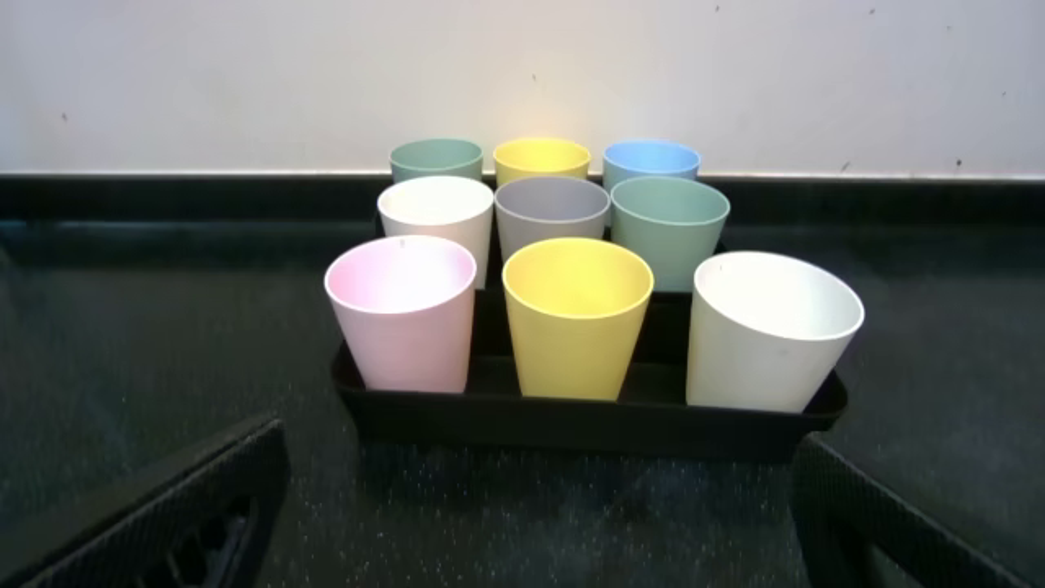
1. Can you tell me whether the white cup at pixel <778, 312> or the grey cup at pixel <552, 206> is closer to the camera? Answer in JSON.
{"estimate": "white cup"}
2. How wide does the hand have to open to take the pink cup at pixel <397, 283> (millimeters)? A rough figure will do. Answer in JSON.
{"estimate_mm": 69}
